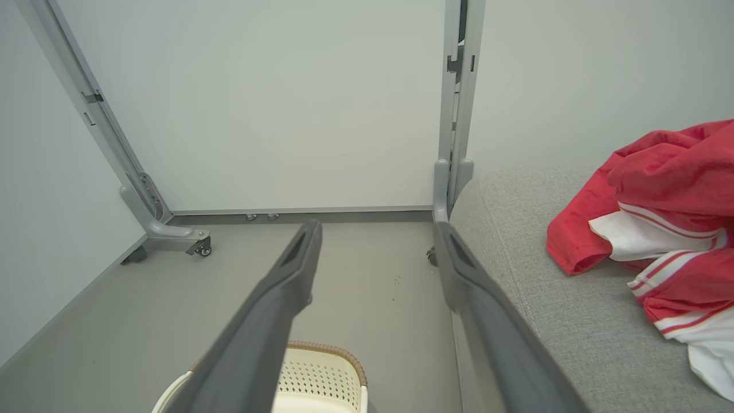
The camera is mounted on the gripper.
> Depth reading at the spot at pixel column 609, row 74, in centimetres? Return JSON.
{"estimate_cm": 64.2}
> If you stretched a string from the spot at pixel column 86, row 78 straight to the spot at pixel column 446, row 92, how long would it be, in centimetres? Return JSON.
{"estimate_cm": 99.0}
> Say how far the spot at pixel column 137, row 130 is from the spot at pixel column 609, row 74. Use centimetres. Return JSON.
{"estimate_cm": 129.0}
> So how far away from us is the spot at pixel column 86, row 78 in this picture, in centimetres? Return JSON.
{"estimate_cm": 75.1}
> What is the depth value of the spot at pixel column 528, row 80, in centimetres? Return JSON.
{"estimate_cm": 67.1}
